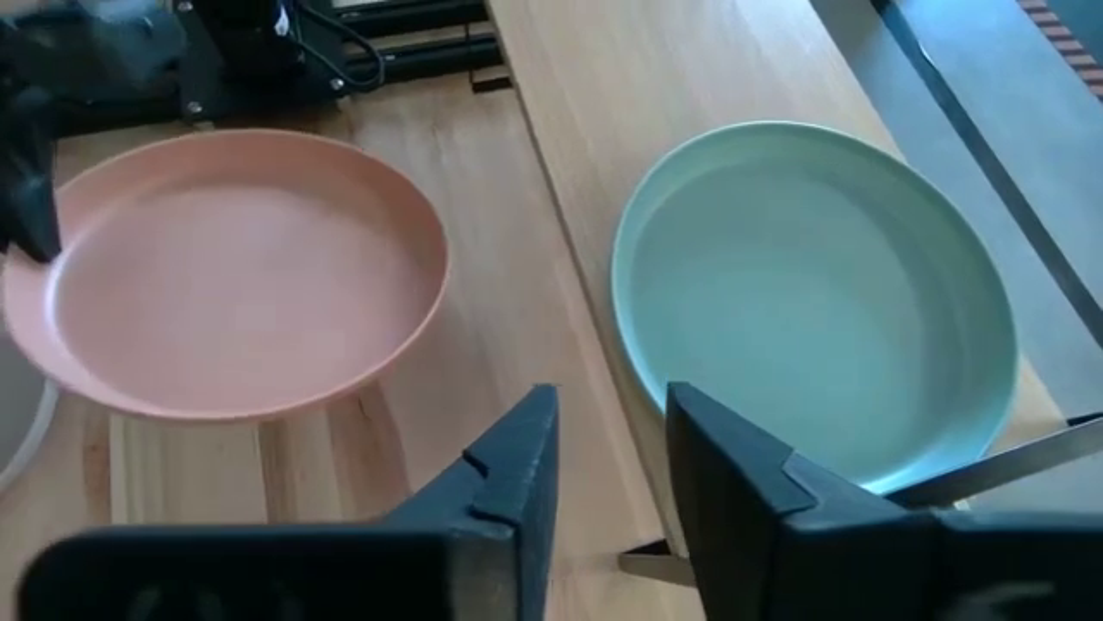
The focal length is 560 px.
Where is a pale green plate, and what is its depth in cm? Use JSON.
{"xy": [810, 299], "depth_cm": 26.9}
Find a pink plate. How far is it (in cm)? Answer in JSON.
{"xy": [238, 290], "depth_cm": 26.9}
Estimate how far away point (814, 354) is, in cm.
25.8
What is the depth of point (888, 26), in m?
1.805
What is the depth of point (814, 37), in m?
0.337
